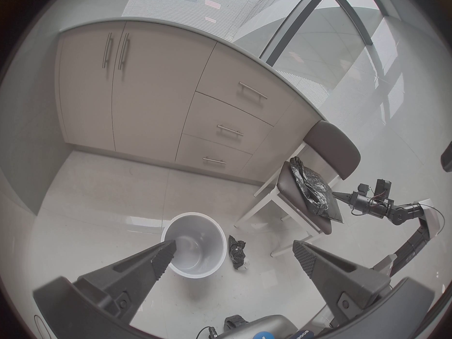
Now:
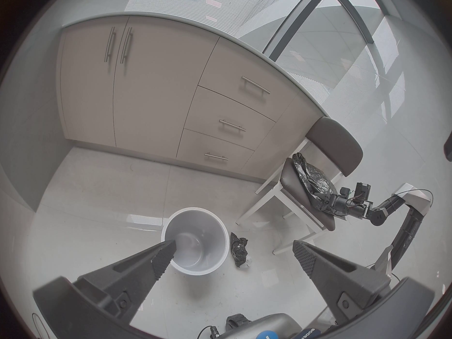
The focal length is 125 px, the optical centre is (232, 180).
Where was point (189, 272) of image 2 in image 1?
[188, 275]
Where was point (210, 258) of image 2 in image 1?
[208, 260]
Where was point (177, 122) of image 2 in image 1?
[175, 127]
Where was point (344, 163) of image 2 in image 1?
[341, 166]
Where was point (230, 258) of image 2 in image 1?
[228, 261]
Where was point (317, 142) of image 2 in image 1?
[315, 146]
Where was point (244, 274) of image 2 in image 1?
[242, 276]
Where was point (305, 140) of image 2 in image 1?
[303, 144]
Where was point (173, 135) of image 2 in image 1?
[171, 140]
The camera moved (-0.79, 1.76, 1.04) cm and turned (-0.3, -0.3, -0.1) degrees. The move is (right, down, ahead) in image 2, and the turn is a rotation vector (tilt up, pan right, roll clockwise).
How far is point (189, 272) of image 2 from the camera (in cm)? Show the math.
Same point in image 1: (188, 275)
Lens distortion: too large to triangulate
Depth ≈ 30.6 cm
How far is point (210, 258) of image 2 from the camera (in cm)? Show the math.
Same point in image 1: (208, 260)
Lens distortion: too large to triangulate
Depth ≈ 47.3 cm
